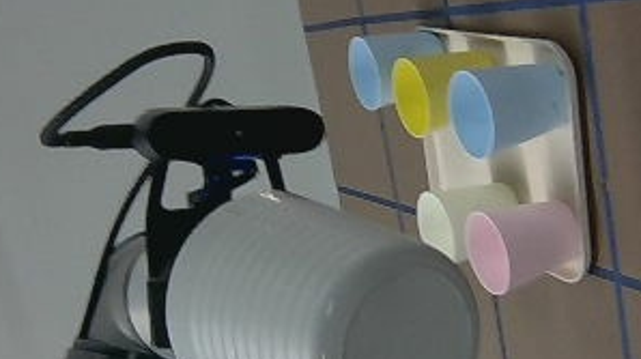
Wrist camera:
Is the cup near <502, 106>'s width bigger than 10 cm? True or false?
False
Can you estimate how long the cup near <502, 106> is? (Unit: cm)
10.1 cm end to end.
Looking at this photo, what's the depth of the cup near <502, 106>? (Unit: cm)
Its depth is about 80.3 cm.
